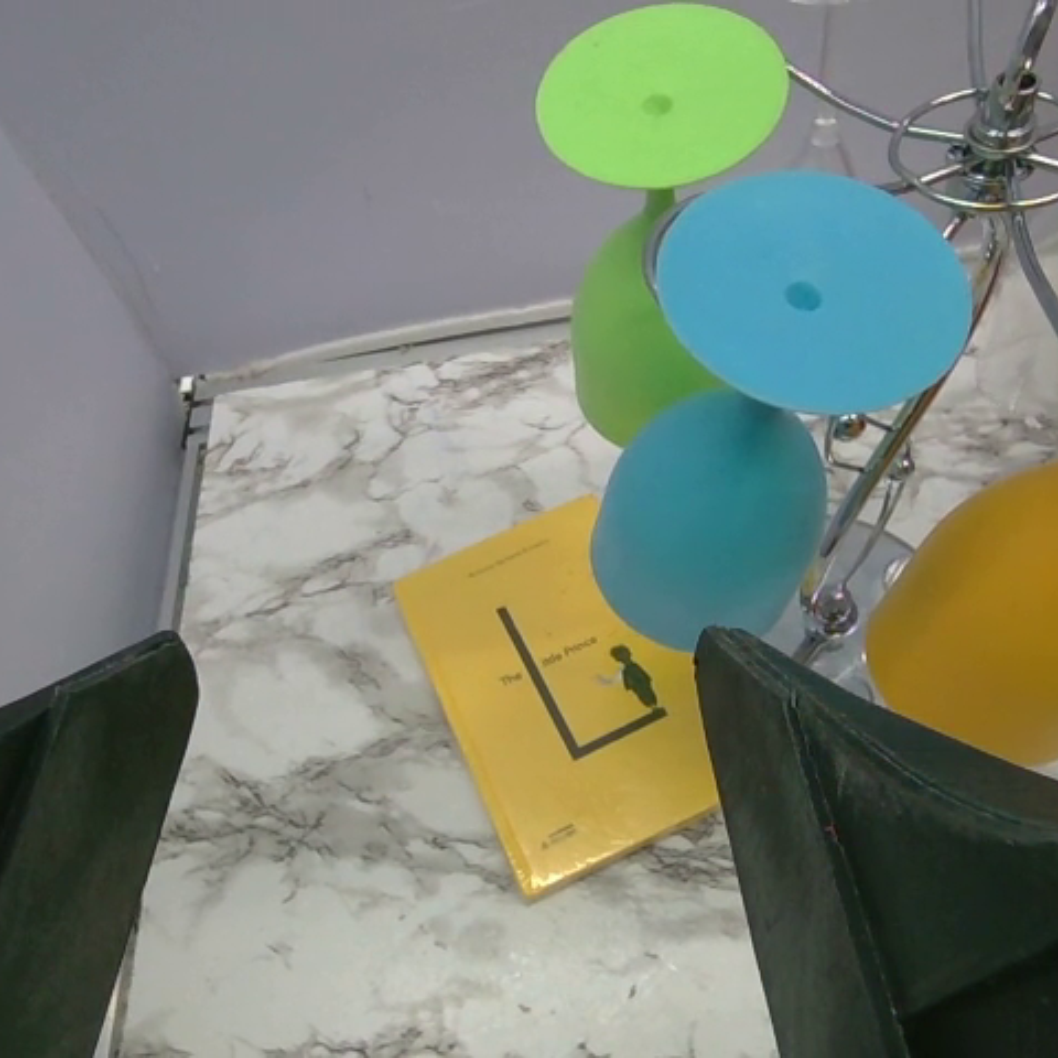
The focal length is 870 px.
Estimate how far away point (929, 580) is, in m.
0.284
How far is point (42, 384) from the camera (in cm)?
55.0
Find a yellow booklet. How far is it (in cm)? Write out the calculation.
Pixel: (574, 715)
Edge pixels: (502, 534), (637, 845)
Span in pixels = sqrt((637 - 502)^2 + (845 - 534)^2) = 339 px
Physical span ≈ 21.3 cm
Distance = focal length * physical span / span in pixels = 870 * 21.3 / 339 = 54.7 cm
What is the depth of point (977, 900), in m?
0.067
